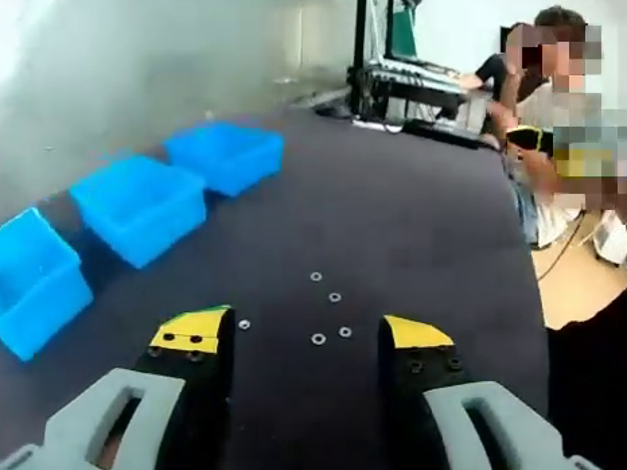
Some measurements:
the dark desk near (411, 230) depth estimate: 321 mm
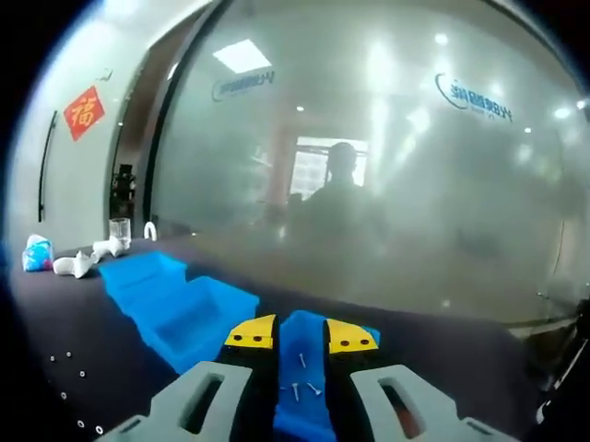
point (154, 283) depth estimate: 241 mm
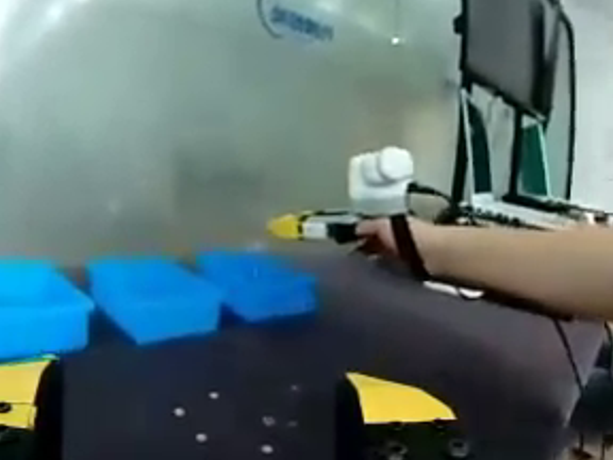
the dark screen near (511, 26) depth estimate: 955 mm
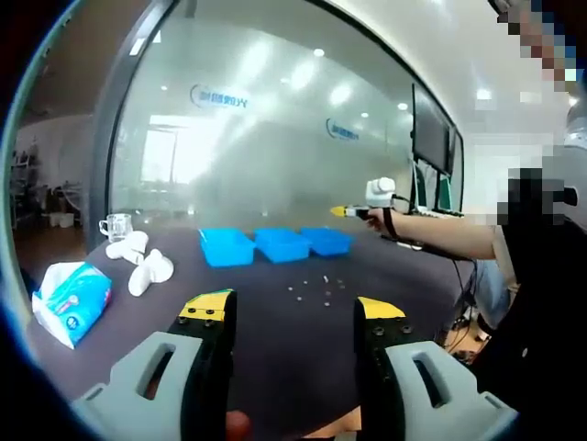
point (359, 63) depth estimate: 958 mm
